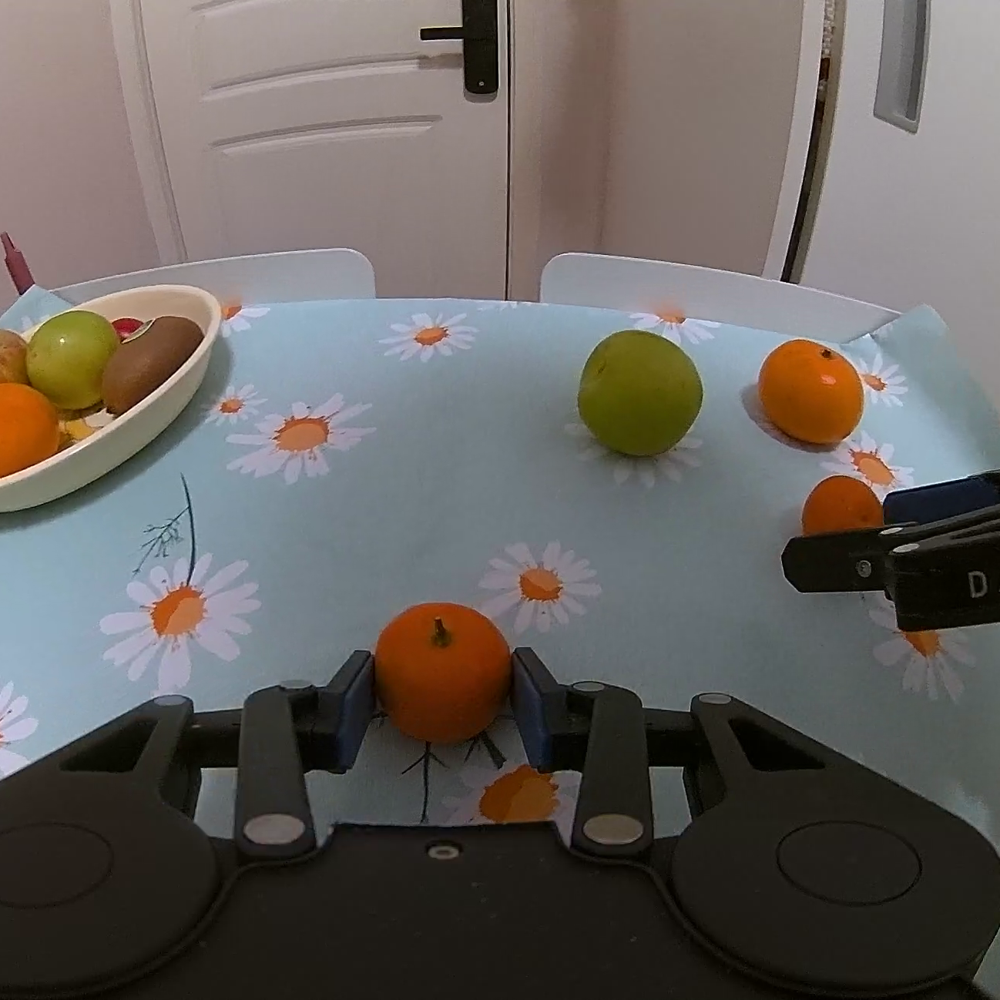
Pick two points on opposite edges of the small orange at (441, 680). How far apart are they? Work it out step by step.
Physical size ≈ 3.8 cm
Endpoints: (441, 602), (441, 744)
Apparent size = 744 - 602 = 142 px
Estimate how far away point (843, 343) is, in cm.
31.6
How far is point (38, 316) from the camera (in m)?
0.323
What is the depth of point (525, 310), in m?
0.328
